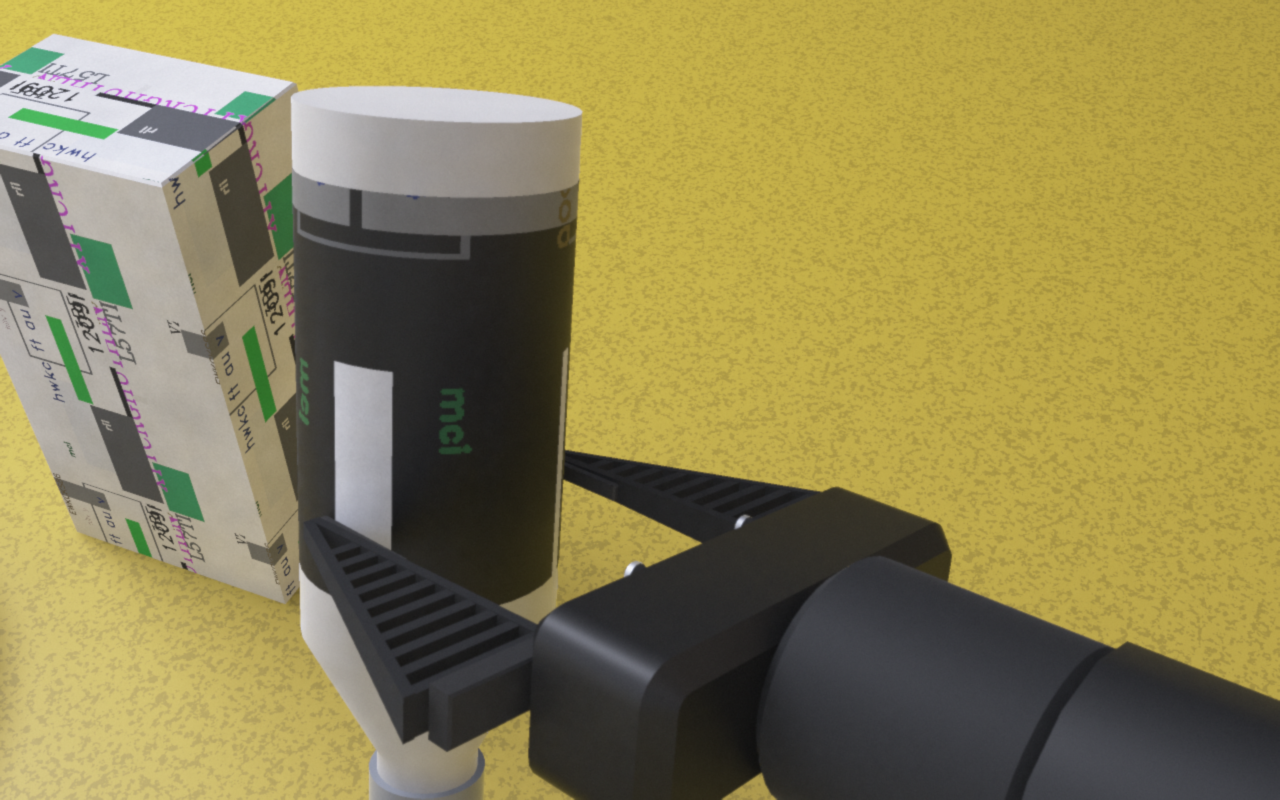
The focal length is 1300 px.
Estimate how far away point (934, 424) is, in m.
0.53
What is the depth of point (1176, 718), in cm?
19.0
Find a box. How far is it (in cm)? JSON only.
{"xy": [155, 301], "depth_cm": 38.0}
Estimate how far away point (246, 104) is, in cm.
38.0
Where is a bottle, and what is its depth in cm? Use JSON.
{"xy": [432, 362], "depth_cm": 27.2}
